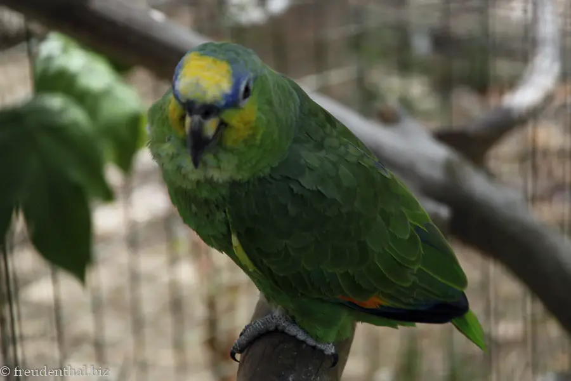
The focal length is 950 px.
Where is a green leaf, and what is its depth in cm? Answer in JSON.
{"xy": [92, 94], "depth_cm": 73.6}
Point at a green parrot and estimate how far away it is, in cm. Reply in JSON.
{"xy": [300, 204], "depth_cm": 56.1}
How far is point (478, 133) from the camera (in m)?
0.925
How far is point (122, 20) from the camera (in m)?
0.801
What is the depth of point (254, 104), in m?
0.510
